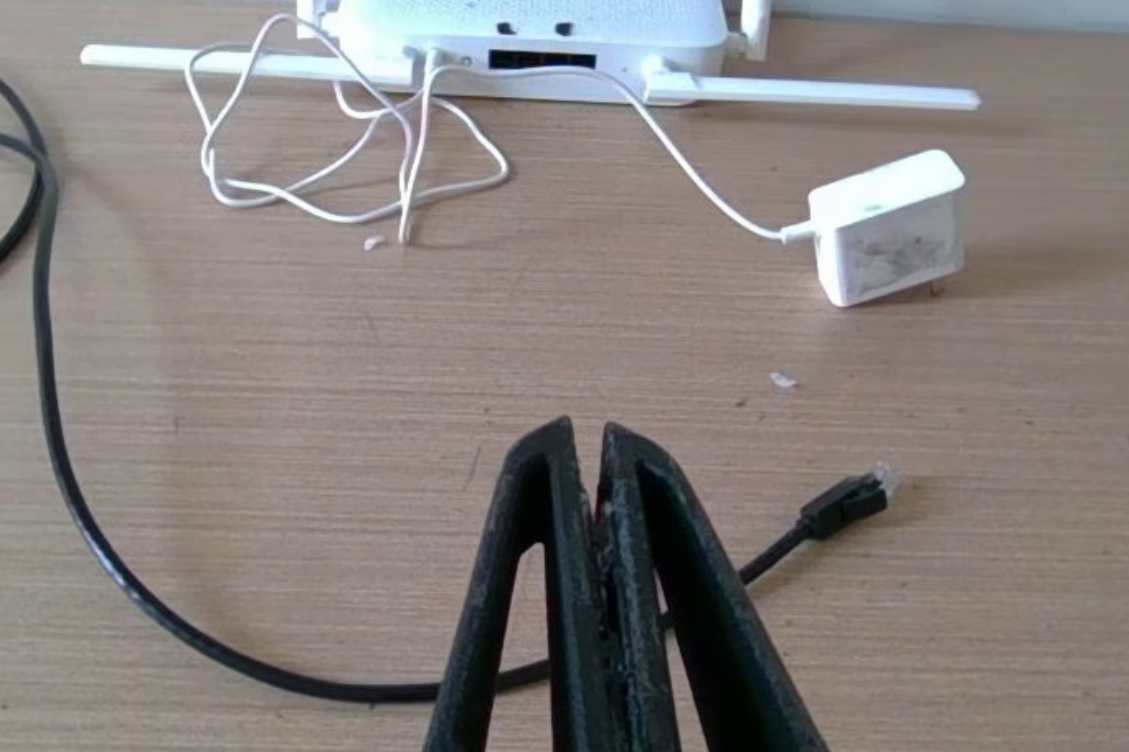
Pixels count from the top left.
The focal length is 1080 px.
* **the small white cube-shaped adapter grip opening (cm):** 5.7
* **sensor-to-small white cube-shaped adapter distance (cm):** 42.7
